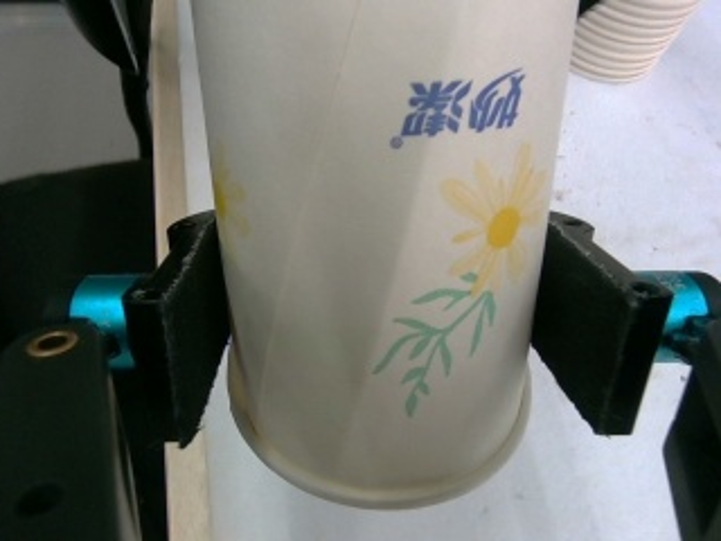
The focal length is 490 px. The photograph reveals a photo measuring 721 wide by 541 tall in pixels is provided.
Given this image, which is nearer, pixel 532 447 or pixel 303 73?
pixel 303 73

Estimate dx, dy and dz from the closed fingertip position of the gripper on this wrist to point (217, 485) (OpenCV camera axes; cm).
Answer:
(-5.5, 7.1, 6.1)

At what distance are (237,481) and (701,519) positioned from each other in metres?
0.15

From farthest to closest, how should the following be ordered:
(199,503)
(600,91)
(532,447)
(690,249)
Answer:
(600,91), (690,249), (532,447), (199,503)

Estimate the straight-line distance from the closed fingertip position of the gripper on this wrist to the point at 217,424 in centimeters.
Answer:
10.5

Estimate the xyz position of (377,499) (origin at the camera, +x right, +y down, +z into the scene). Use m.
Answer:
(0.003, 0.043, 0.092)

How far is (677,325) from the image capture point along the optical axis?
0.08 metres

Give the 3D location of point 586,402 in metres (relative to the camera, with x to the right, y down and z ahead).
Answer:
(0.041, 0.024, 0.090)

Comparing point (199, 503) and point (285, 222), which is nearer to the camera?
point (285, 222)

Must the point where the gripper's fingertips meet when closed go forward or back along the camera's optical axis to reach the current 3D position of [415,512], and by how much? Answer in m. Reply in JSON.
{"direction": "forward", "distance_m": 0.065}

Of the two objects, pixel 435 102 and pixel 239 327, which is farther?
pixel 239 327

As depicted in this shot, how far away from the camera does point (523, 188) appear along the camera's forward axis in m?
0.08

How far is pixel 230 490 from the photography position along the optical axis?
0.568ft

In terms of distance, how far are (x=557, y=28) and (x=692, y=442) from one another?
0.06 meters

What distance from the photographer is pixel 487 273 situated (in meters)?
0.08

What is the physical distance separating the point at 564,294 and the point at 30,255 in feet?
1.12

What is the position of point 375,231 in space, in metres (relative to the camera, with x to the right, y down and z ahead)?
(0.002, -0.006, 0.073)

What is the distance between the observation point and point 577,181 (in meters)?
0.26

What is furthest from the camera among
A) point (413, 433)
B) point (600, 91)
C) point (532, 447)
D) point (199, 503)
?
point (600, 91)

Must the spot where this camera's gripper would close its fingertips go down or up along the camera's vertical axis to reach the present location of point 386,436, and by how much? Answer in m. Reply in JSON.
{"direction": "down", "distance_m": 0.023}

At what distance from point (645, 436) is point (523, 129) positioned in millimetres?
176

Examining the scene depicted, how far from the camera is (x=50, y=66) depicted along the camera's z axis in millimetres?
1114

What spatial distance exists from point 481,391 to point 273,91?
0.203ft

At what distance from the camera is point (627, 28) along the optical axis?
277 mm

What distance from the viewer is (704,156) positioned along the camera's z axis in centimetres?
28.0

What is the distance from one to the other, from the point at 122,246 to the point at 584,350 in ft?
1.06

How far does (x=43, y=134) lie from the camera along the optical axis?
40.06 inches
